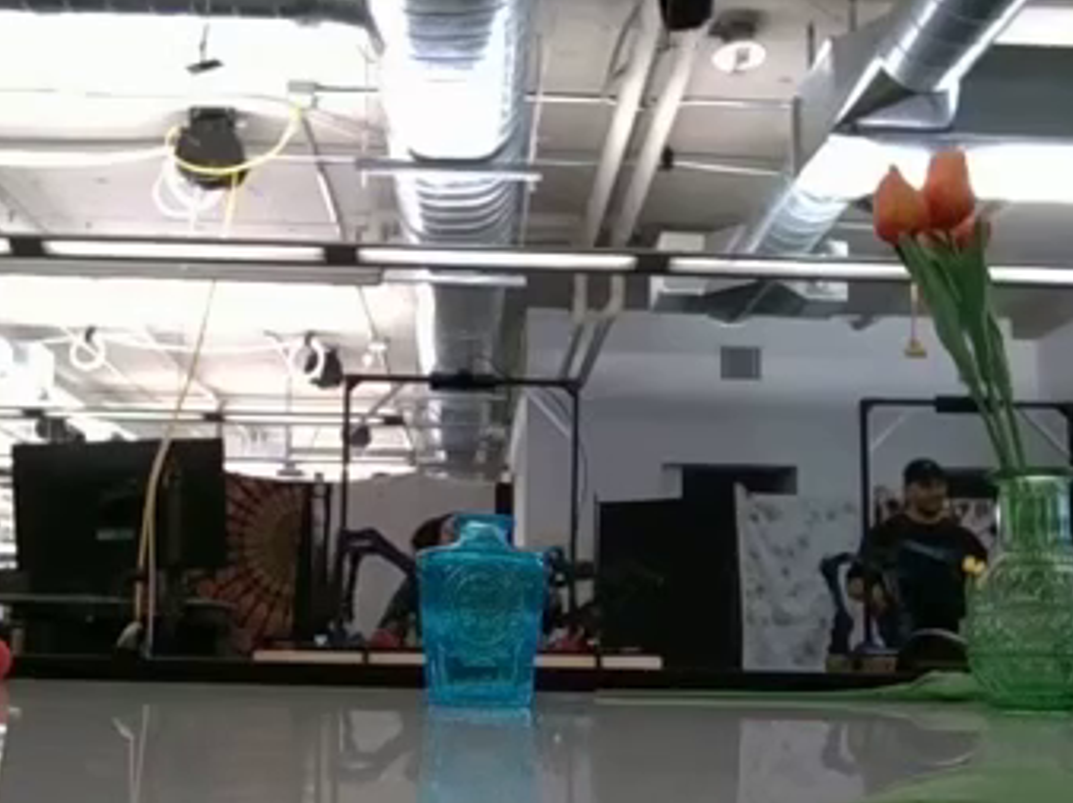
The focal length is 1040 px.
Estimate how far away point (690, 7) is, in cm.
41.6
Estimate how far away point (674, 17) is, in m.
0.42
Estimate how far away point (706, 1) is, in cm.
41.3
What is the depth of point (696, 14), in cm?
41.8
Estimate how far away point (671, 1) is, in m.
0.41
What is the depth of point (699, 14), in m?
0.42
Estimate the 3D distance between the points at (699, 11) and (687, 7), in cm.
0.6
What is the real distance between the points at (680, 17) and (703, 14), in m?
0.009
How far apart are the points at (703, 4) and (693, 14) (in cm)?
0.5
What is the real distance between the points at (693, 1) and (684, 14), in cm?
0.6
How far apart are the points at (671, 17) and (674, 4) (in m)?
0.006
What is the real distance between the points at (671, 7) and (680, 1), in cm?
0.4
